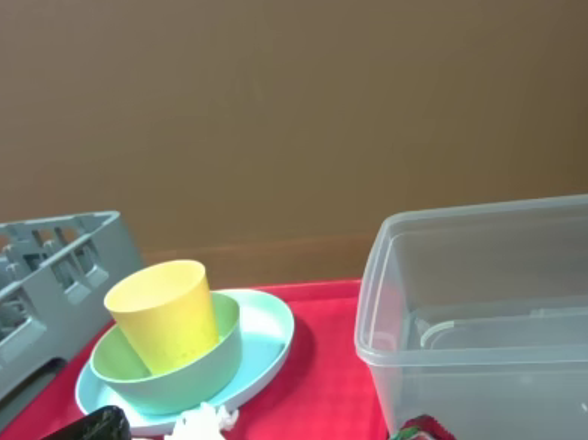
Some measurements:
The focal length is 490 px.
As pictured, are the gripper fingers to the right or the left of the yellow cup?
right
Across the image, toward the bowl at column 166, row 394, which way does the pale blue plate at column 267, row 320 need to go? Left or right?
left
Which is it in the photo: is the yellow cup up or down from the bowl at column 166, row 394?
up
